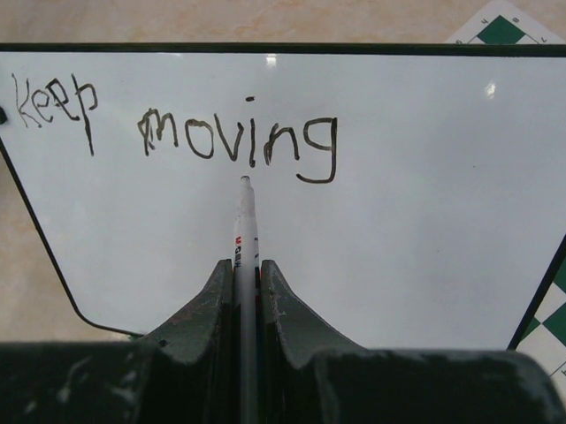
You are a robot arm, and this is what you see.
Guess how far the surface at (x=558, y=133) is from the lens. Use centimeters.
21.5 centimeters
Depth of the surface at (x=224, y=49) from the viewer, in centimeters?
22.1 centimeters
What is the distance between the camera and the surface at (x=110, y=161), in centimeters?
28.2 centimeters
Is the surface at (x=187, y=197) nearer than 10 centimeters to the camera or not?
no
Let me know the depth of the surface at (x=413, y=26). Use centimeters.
46.7 centimeters
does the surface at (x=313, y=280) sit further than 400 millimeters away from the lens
no
